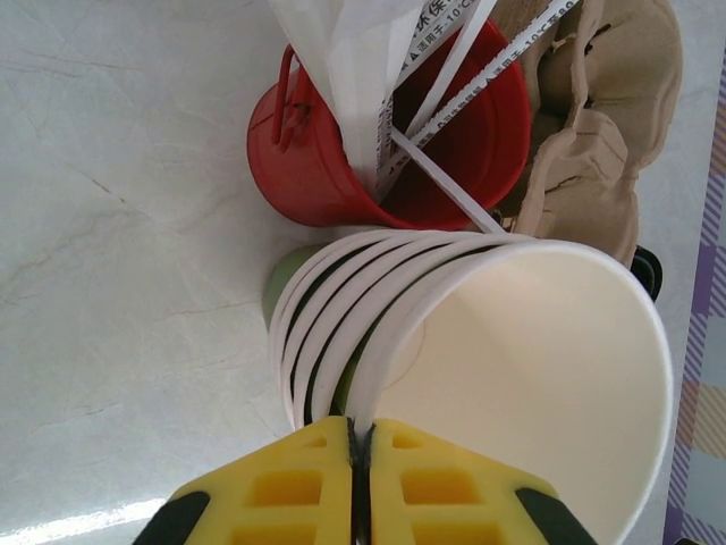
the surface at (138, 481)–the top cup @ (533, 387) distance ... 217 mm
range to the top cup @ (533, 387) ... 146 mm
more distant of the surface at (665, 408) / the surface at (399, 165) ... the surface at (399, 165)
the surface at (138, 481) camera depth ... 243 mm
distance from the surface at (399, 165) to the surface at (598, 353) ... 137 mm
3D dist the surface at (245, 24) to the surface at (542, 87) ... 165 mm
deeper object, the surface at (542, 87) vs the surface at (598, 353) ... the surface at (542, 87)
